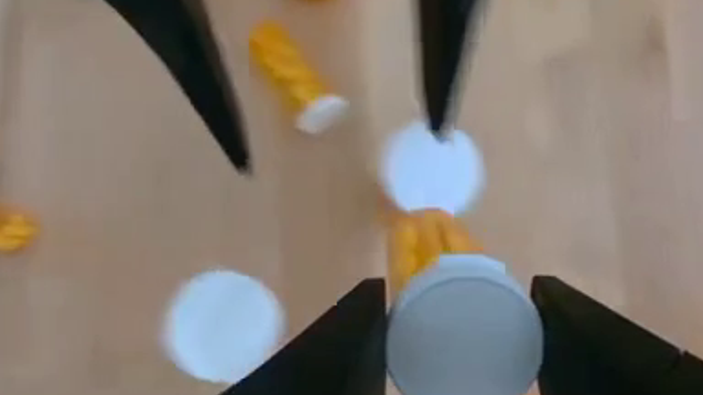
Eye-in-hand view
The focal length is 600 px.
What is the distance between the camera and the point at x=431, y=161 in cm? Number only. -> 26.1
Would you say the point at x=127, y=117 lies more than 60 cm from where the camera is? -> no
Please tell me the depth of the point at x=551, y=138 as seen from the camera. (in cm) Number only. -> 33.5
